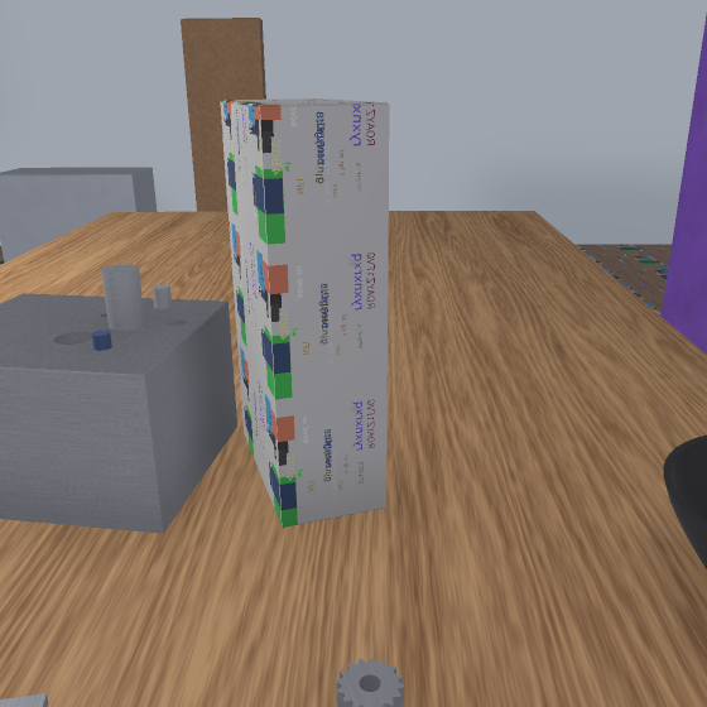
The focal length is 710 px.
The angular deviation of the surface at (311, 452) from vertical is 0 deg.
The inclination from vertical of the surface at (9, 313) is 90 deg.
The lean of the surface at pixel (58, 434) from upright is 0 deg.
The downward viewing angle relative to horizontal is 21 deg.
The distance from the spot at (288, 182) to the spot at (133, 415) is 12 cm.
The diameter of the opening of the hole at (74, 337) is 2 cm.
